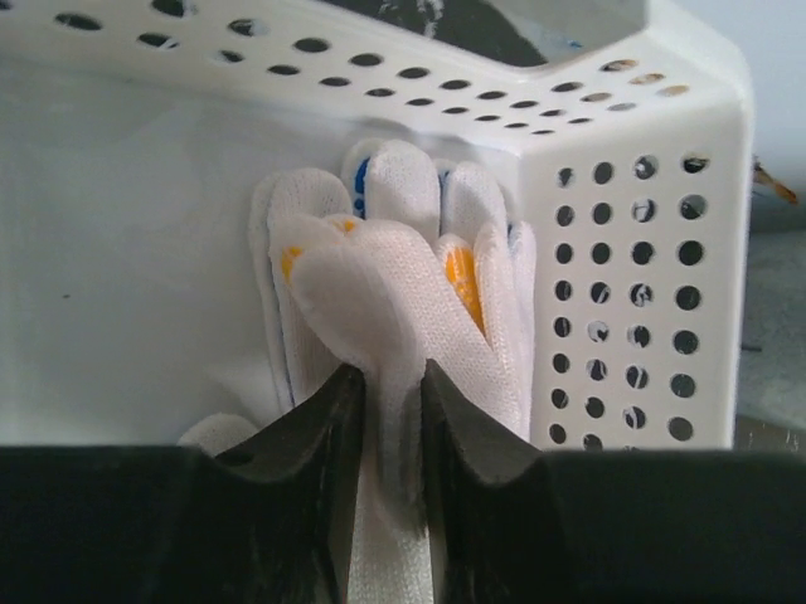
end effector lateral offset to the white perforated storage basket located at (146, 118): left: 62 mm
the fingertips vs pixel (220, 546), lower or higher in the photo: higher
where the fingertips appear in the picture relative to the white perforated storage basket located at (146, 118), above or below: below
